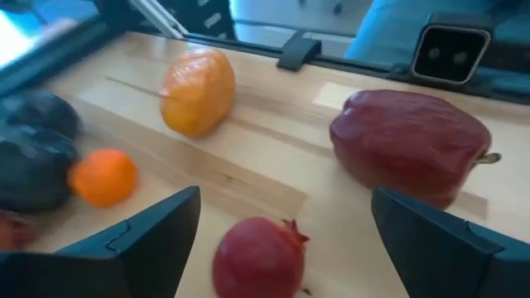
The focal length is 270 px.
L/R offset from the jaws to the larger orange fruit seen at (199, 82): 0.06 metres to the left
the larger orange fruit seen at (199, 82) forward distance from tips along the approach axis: 0.12 metres
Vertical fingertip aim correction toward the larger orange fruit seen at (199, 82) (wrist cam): up
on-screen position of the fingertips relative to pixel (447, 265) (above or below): above
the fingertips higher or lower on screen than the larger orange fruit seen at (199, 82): lower
